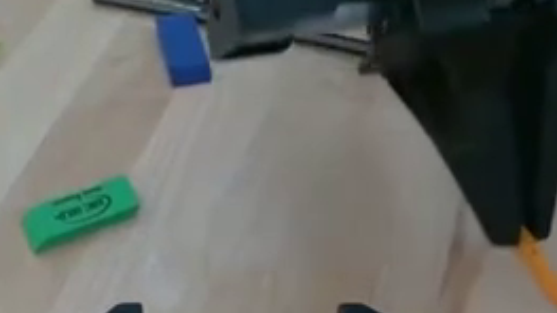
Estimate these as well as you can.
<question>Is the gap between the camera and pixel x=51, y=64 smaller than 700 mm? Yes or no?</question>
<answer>Yes</answer>
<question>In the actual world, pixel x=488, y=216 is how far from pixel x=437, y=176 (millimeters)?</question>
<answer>Roughly 73 mm in a straight line.</answer>
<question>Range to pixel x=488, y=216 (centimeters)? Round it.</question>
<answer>It's about 24 cm away.</answer>
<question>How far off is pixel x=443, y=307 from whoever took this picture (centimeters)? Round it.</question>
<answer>Roughly 27 cm from the viewpoint.</answer>
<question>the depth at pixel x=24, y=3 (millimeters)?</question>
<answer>Around 386 mm.</answer>
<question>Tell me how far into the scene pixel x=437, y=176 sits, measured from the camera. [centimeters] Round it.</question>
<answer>About 31 cm from the camera.</answer>
